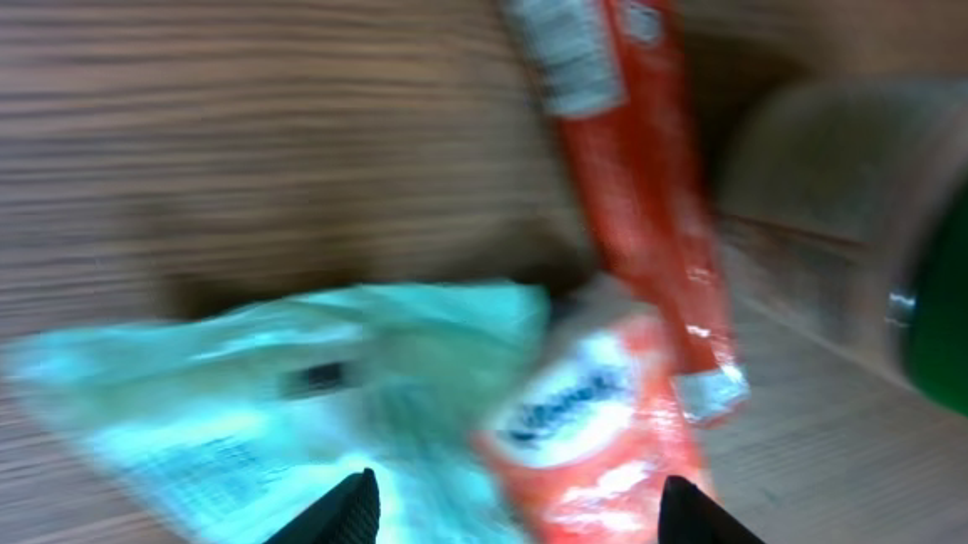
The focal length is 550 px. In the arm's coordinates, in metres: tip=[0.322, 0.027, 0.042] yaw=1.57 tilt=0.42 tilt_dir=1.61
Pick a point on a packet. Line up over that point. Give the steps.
Packet: pixel (584, 439)
Spot straight below the gripper: (456, 398)
Offset right in the image ≈ 0.027 m
Offset up in the image ≈ -0.012 m
Image right, in the arm's axes = (cos(yaw), sin(yaw)) = (cos(1.57), sin(1.57)) = (0.001, 1.000)
Image up, in the arm's axes = (-sin(yaw), cos(yaw)) = (-1.000, 0.001)
Move = offset right * image right + offset up * image up = 0.027 * (0.001, 1.000) + (-0.012) * (-1.000, 0.001) = (0.012, 0.027) m
Target = tip + move = (0.322, 0.027) + (0.012, 0.027) = (0.334, 0.054) m
Length of the move = sqrt(0.012^2 + 0.027^2) = 0.030 m
Lined up to begin with (within 0.02 m)? 0.030 >= 0.02, so no
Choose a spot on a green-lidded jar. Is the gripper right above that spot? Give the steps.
Green-lidded jar: pixel (889, 182)
Spot straight below the gripper: (456, 398)
Offset right in the image ≈ 0.074 m
Offset up in the image ≈ 0.050 m
Image right, in the arm's axes = (cos(yaw), sin(yaw)) = (cos(1.57), sin(1.57)) = (0.001, 1.000)
Image up, in the arm's axes = (-sin(yaw), cos(yaw)) = (-1.000, 0.001)
Move = offset right * image right + offset up * image up = 0.074 * (0.001, 1.000) + 0.050 * (-1.000, 0.001) = (-0.050, 0.074) m
Target = tip + move = (0.322, 0.027) + (-0.050, 0.074) = (0.272, 0.101) m
Length of the move = sqrt((-0.050)^2 + 0.074^2) = 0.089 m
Lined up (within 0.02 m)? 0.089 >= 0.02, so no
